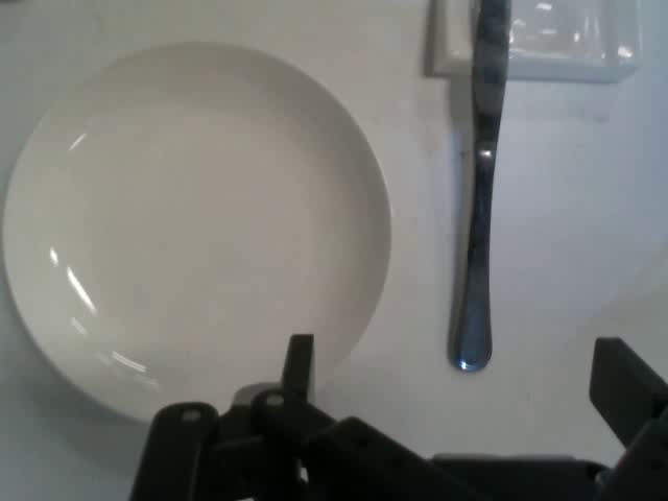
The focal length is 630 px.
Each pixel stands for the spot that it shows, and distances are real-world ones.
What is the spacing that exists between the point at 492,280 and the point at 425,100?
10.2 cm

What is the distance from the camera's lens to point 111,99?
1.018 feet

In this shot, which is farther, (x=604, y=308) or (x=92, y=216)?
(x=604, y=308)

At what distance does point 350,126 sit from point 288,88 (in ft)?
0.12

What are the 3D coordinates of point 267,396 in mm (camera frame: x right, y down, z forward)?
(-14, 30, 131)

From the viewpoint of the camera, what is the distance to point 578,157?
34.1 centimetres

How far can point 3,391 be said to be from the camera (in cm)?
32.0

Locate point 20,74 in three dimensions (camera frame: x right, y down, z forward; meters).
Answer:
(-0.156, -0.087, 0.317)

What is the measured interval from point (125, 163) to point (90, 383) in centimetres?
10.9

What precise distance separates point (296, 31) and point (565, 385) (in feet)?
0.77

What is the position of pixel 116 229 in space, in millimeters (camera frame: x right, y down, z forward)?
(-109, -10, 317)

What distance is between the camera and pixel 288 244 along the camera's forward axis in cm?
32.5

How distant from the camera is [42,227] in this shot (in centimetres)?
30.9

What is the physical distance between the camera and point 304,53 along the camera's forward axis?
0.33 m

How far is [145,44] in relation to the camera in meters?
0.32

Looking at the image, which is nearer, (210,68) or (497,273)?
(210,68)

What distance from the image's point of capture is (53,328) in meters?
0.30

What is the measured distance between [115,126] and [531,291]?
23.1cm

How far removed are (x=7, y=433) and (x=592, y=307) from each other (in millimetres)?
311

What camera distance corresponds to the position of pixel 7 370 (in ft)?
1.05
